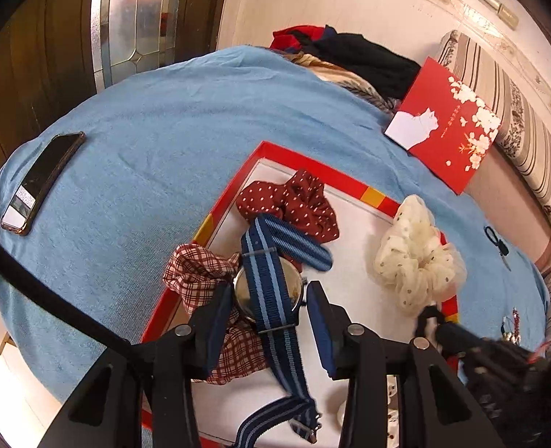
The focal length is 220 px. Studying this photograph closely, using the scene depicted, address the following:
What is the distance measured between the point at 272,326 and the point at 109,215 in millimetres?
174

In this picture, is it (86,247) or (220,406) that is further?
(86,247)

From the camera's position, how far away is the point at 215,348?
7.4 centimetres

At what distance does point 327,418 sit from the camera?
11.6cm

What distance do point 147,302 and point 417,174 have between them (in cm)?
46.2

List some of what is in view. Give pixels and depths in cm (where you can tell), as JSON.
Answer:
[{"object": "red box lid", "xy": [447, 131], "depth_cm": 35.3}, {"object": "cream tulle scrunchie", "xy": [414, 262], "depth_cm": 18.1}, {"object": "watch", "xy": [269, 295], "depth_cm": 11.4}, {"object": "red-rimmed tray", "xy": [236, 189]}, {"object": "phone", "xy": [43, 182]}, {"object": "checked scrunchie", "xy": [199, 273], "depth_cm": 12.4}]

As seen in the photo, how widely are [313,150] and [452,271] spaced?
23.2cm

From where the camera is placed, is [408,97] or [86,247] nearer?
[86,247]

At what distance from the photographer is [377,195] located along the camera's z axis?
0.238 m

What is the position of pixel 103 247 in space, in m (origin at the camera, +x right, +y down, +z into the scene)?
(-0.146, 0.019, 0.150)

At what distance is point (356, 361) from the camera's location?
63mm

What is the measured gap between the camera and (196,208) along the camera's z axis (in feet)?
0.641

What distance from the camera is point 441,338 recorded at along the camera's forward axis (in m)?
0.122

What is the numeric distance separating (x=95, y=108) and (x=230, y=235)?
1.165 ft

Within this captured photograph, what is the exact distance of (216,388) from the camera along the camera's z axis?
117mm

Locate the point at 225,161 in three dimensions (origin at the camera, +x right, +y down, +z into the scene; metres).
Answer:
(-0.055, -0.070, 0.240)

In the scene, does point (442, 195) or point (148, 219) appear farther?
point (442, 195)

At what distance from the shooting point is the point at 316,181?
199mm
